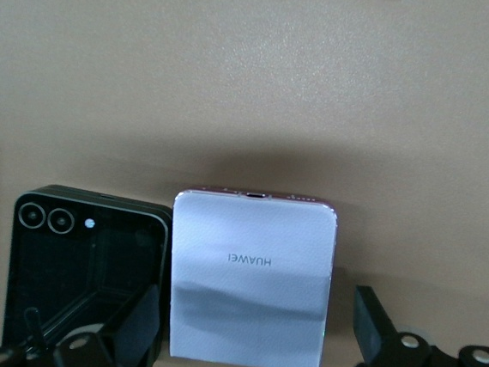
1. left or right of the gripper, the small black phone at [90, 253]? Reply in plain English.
Left, judging by the image.
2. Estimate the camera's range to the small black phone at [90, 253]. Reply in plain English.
15 centimetres or so.
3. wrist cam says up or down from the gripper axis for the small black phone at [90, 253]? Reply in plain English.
Up in the wrist-cam view.
